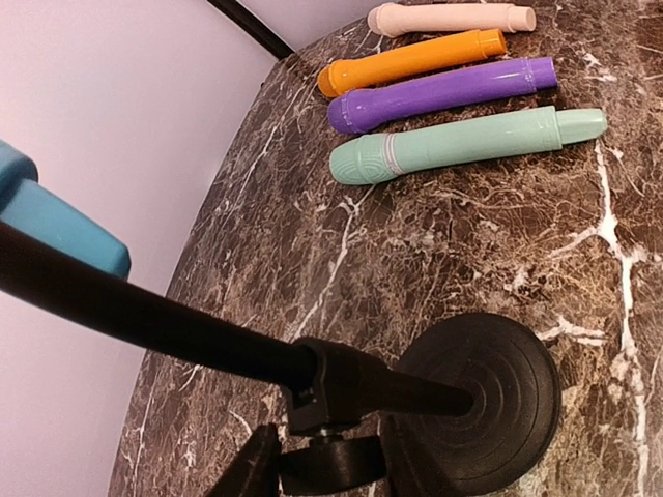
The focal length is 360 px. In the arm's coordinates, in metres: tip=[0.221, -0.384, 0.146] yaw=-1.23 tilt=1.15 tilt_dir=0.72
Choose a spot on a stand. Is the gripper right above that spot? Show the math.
Stand: pixel (468, 403)
Going straight down, the gripper lands at: (331, 437)
Offset right in the picture ≈ 0.008 m
Offset up in the picture ≈ 0.019 m
Picture right, in the arm's axes = (cos(yaw), sin(yaw)) = (cos(-1.23), sin(-1.23)) = (0.334, -0.942)
Picture up, in the arm's axes = (-sin(yaw), cos(yaw)) = (0.942, 0.334)
Move = offset right · picture right + offset up · picture up = 0.008 · (0.334, -0.942) + 0.019 · (0.942, 0.334) = (0.021, -0.001) m
Target = tip + move = (0.221, -0.384) + (0.021, -0.001) = (0.242, -0.385) m
Length of the move = √(0.021² + (-0.001)²) = 0.021 m
Lined up (within 0.02 m)? 0.021 ≥ 0.02, so no
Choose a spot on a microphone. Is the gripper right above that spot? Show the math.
Microphone: pixel (371, 159)
Going straight down, the gripper lands at: (331, 437)
Offset right in the picture ≈ -0.028 m (measured parallel to the ground, though from here the point appears right of the landing spot)
Offset up in the picture ≈ 0.215 m
Picture right, in the arm's axes = (cos(yaw), sin(yaw)) = (cos(-1.23), sin(-1.23)) = (0.334, -0.942)
Picture up, in the arm's axes = (-sin(yaw), cos(yaw)) = (0.942, 0.334)
Move = offset right · picture right + offset up · picture up = -0.028 · (0.334, -0.942) + 0.215 · (0.942, 0.334) = (0.193, 0.098) m
Target = tip + move = (0.221, -0.384) + (0.193, 0.098) = (0.414, -0.286) m
Length of the move = √(0.193² + 0.098²) = 0.216 m
Lined up (within 0.02 m)? 0.216 ≥ 0.02, so no
